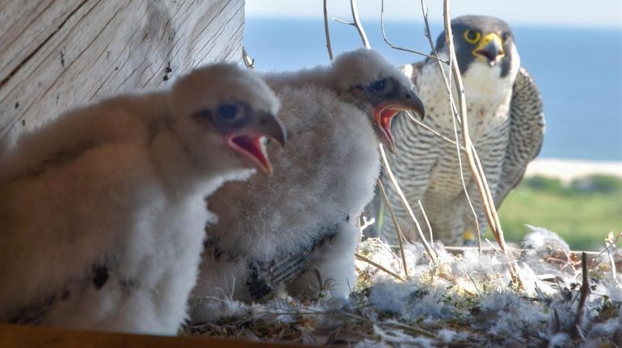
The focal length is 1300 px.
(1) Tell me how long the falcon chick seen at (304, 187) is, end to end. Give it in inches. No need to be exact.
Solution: 12
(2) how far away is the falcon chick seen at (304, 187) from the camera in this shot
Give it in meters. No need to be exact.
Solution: 1.23
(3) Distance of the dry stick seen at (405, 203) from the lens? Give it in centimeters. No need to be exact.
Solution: 144
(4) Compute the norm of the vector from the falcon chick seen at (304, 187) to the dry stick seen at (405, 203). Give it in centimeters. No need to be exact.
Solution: 24
